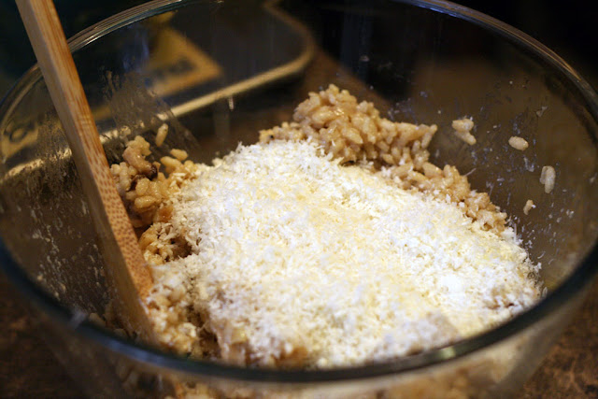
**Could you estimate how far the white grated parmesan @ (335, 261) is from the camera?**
Roughly 27.3 centimeters.

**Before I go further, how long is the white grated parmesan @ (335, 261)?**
Maybe 13.0 centimeters.

